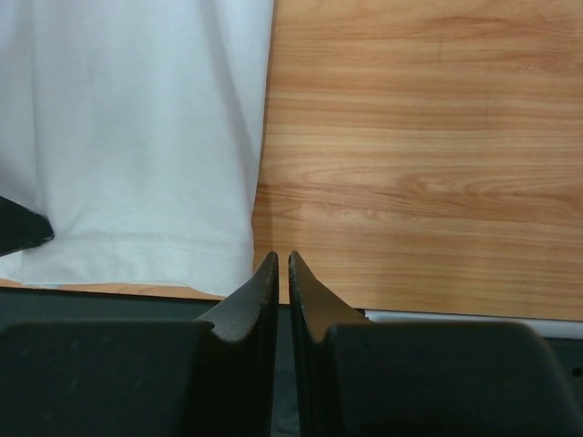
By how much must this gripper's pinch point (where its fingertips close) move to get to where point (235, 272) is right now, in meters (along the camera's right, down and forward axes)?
(-0.026, 0.009, 0.036)

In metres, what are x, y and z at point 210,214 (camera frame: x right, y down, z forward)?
(-0.041, -0.001, 0.188)

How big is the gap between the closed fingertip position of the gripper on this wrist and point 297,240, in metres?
0.053

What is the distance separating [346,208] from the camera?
20.0cm

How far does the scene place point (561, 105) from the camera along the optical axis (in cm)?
19.4

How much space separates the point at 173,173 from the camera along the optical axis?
0.634 ft

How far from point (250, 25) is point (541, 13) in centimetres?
15.7

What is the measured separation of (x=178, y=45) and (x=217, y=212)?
0.302ft

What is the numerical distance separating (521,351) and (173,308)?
0.644 feet

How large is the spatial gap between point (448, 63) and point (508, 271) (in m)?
0.124

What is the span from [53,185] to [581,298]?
309 millimetres

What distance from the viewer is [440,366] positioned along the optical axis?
3.2 centimetres

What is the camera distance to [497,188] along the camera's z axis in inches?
7.83

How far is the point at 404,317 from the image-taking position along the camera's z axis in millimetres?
207

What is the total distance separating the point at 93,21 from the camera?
0.186 m

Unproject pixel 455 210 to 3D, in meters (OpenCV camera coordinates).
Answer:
(0.096, -0.003, 0.200)

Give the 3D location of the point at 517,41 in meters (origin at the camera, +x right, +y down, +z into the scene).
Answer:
(0.125, -0.096, 0.190)

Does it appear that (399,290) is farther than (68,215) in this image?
Yes

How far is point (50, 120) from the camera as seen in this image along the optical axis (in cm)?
19.0

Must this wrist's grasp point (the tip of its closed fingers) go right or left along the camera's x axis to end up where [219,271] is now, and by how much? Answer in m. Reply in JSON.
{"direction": "left", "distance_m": 0.035}

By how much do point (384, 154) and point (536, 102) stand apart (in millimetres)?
89

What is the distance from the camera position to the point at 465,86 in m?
0.192

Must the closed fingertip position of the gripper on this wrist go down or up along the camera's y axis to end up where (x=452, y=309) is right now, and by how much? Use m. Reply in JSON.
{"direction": "down", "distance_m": 0.035}
